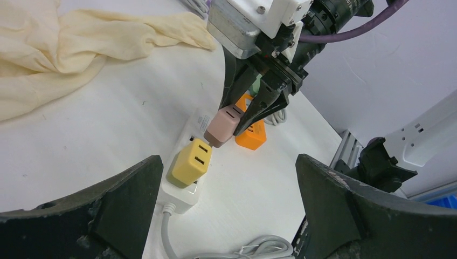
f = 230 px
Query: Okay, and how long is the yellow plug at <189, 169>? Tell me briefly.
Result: About 0.058 meters, I think.
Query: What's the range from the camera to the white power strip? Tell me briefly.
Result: 0.265 meters, roughly.
